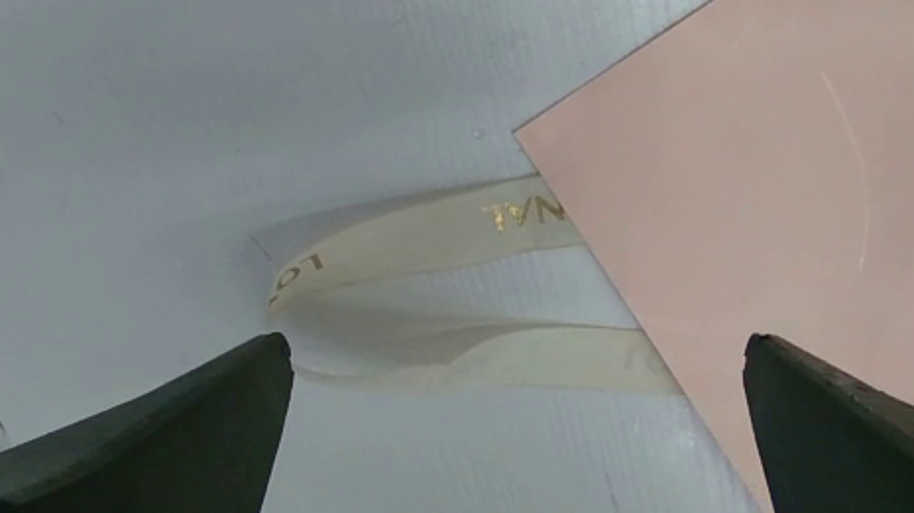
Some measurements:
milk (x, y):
not in view
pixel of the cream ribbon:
column 423, row 223
